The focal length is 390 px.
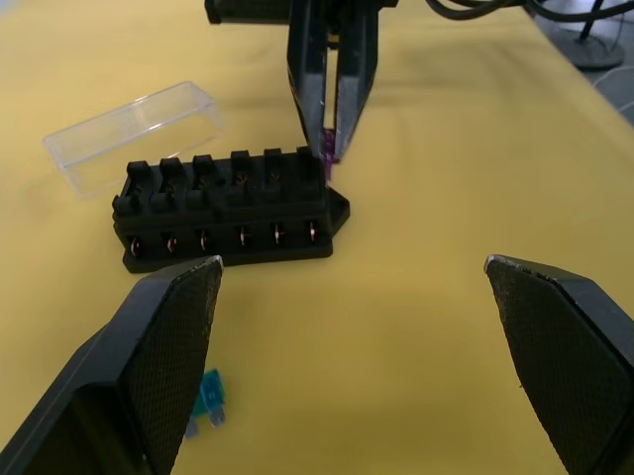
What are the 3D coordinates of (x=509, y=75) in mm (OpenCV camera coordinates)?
(139, -119, 278)

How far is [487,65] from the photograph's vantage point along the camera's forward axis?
28.6 centimetres

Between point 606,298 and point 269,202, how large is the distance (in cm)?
11.9

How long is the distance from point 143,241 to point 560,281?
15.9 cm

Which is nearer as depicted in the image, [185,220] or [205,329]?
[205,329]

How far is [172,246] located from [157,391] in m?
0.116

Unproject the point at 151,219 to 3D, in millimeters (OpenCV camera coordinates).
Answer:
(-71, -8, 164)

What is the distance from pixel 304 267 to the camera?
18.2 cm

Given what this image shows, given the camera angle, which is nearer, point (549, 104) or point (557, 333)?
point (557, 333)

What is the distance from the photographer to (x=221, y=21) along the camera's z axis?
182mm

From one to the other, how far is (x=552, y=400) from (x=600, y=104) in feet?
0.863

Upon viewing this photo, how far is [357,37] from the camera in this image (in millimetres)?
151

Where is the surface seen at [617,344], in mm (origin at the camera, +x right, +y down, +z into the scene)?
(48, 17, 61)

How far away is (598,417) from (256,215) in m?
0.130

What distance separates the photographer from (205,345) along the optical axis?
9.0 centimetres

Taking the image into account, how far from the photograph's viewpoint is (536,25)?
1.086 feet

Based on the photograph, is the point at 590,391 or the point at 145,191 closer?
the point at 590,391

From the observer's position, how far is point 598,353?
0.062 meters

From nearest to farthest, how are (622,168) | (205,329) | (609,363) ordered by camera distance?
1. (609,363)
2. (205,329)
3. (622,168)

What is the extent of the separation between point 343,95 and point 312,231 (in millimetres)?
57

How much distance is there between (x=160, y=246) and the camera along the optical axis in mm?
174

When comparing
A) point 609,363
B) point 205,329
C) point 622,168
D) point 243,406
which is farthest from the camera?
point 622,168

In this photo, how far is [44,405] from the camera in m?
0.055
